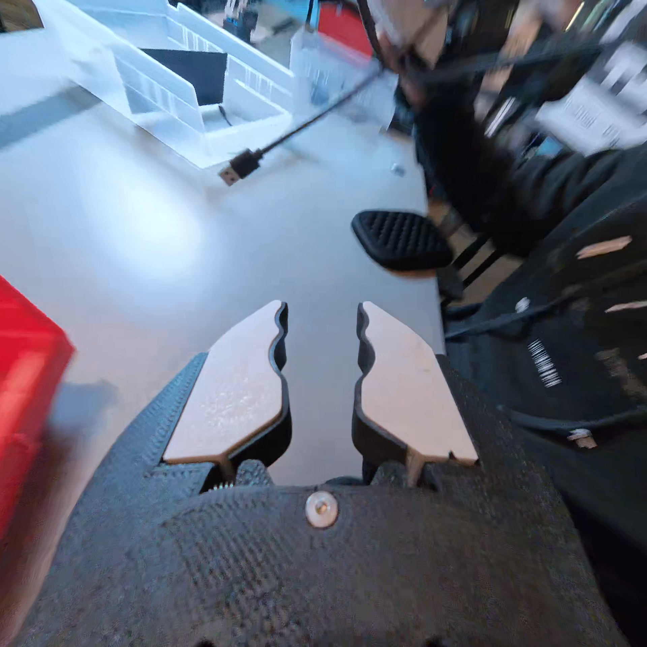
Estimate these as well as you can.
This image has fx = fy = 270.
### Estimate the real-world distance between the spot at <331, 282> and the spot at <260, 123>.
a) 41.4 cm
b) 59.0 cm
c) 20.4 cm
d) 29.0 cm
d) 29.0 cm

### Range to the spot at <260, 123>?
a) 42.4 cm
b) 123.5 cm
c) 24.9 cm
d) 72.4 cm
a) 42.4 cm

### Is the spot at <20, 264> in excess of 44 cm from the lens?
a) No
b) Yes
a) No

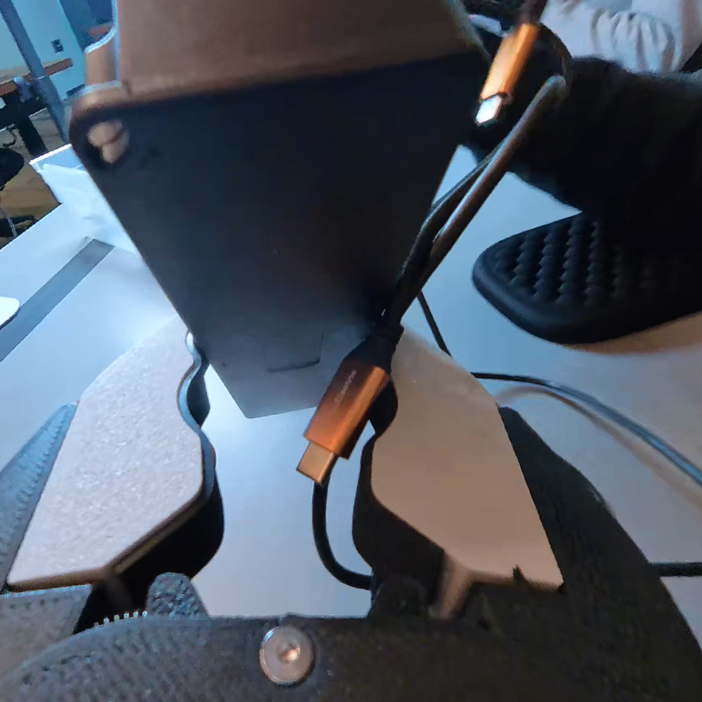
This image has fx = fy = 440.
### Estimate the real-world distance between the spot at <347, 305> and the spot at <429, 32>.
a) 0.7 cm
b) 2.7 cm
c) 1.4 cm
d) 5.3 cm
d) 5.3 cm

### Range to the spot at <139, 324>?
a) 39.5 cm
b) 69.7 cm
a) 39.5 cm

### Is the spot at <374, 700> in excess of 7.9 cm from the lens?
a) Yes
b) No
b) No

